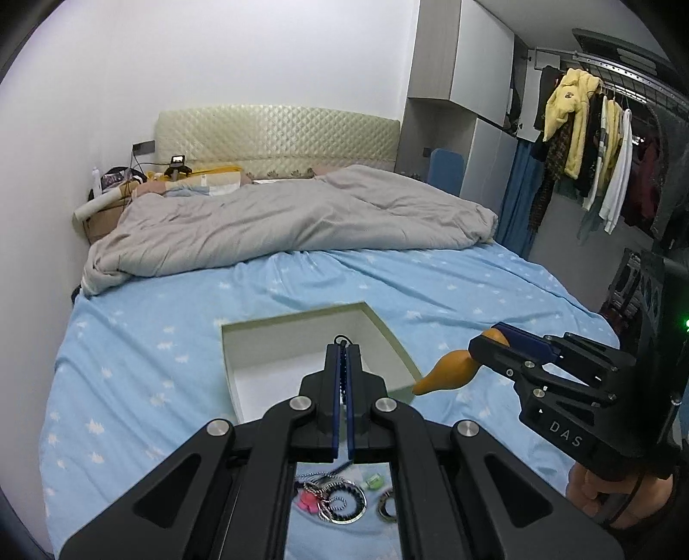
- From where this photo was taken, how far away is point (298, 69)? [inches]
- 52.1 inches.
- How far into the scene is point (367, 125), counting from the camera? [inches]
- 65.6 inches.
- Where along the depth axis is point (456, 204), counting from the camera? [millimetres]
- 1115 millimetres.
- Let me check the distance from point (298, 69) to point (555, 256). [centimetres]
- 255.0 centimetres.
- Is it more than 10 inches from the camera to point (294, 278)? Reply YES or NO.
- YES.
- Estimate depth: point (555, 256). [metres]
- 1.797 metres.
